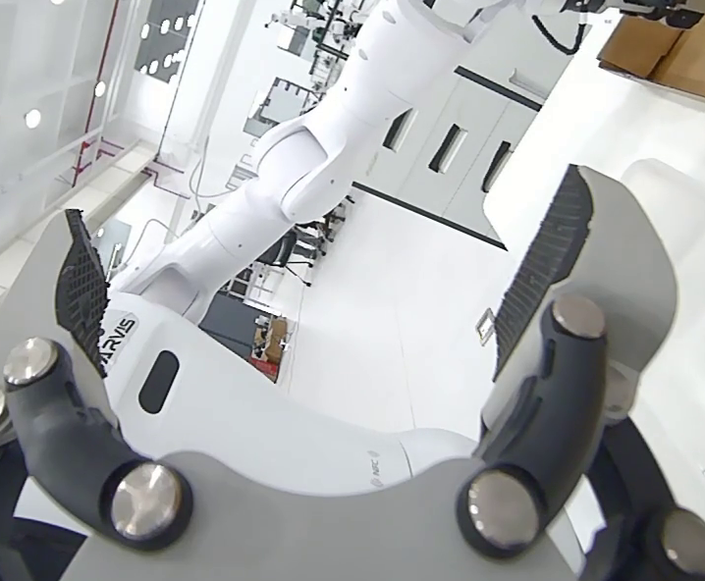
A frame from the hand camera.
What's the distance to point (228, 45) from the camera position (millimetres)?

5289

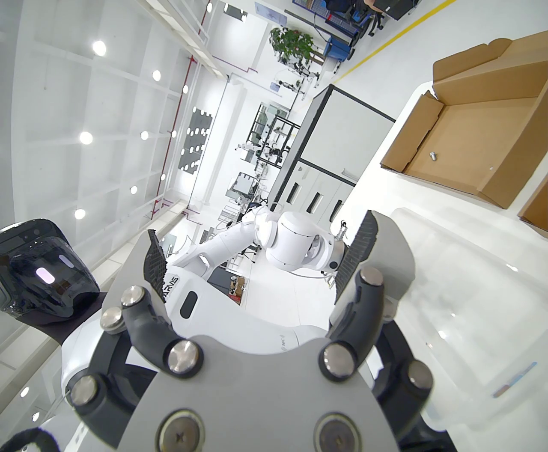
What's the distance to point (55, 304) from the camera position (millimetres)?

372

